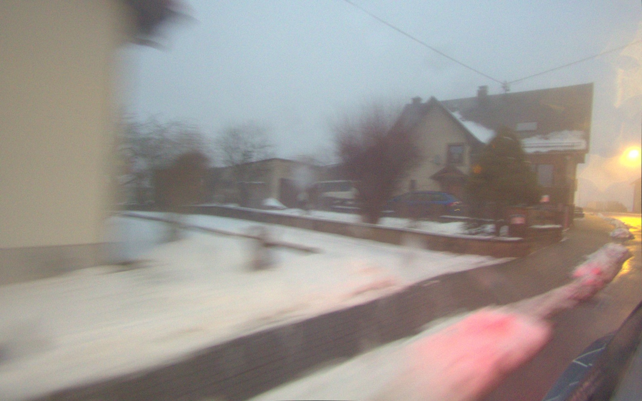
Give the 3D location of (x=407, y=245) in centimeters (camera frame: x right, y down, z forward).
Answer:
(224, 116, 821)

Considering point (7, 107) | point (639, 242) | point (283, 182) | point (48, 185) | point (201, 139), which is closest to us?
point (7, 107)

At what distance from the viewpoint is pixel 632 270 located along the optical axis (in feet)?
23.9

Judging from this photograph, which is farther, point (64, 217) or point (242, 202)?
point (242, 202)

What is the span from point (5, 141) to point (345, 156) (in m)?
7.45

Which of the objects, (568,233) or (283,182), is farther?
(283,182)

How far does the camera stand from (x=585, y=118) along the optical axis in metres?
19.1

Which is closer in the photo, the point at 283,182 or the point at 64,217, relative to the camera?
the point at 64,217

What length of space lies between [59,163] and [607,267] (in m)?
9.87

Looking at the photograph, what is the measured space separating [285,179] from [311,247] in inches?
678

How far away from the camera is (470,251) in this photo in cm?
752

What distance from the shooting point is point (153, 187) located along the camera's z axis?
659 centimetres

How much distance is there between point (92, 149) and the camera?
15.7ft

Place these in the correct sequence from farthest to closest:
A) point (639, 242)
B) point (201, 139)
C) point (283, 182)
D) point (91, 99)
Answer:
point (283, 182) → point (639, 242) → point (201, 139) → point (91, 99)

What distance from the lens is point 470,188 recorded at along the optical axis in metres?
9.26

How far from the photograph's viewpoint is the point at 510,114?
22.2 meters

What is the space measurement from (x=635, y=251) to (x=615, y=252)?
4.52ft

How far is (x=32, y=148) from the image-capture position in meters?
4.28

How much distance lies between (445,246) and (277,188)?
664 inches

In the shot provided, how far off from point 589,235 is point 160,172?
641 inches

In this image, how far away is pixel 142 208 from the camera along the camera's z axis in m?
6.61

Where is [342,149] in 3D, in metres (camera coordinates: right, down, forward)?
(0.78, -1.37, 10.01)

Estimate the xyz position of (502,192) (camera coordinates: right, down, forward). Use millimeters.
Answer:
(4773, -104, 8518)
